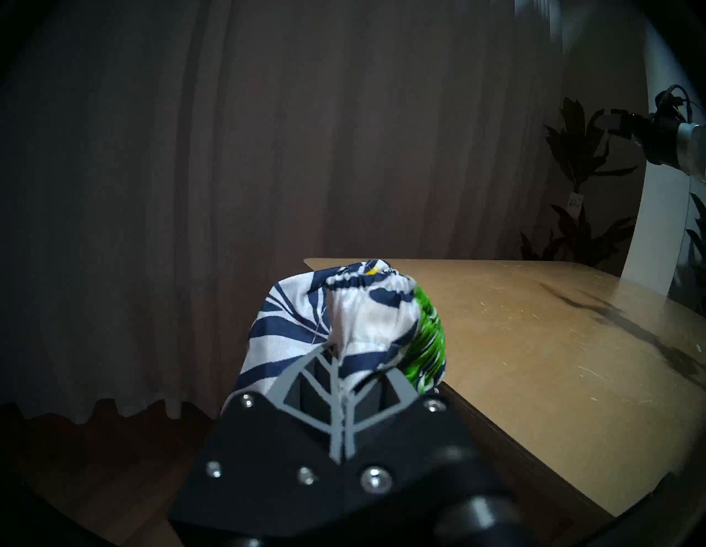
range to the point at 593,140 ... 104 cm.
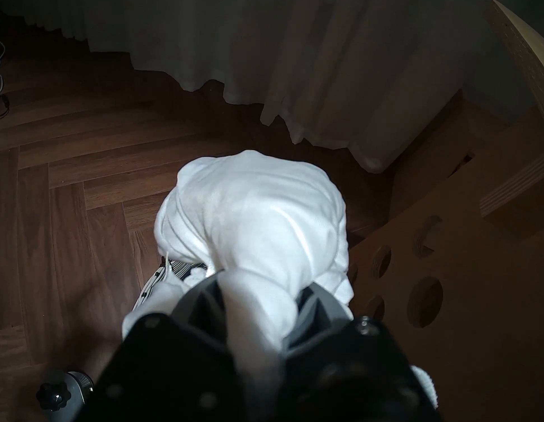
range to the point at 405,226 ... 39 cm.
